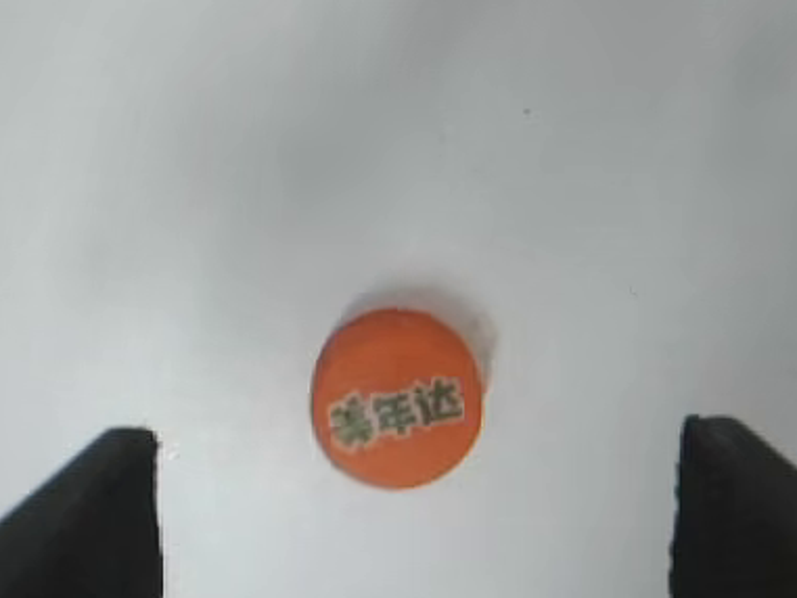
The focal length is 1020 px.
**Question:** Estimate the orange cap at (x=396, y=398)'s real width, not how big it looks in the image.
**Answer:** 0.026 metres

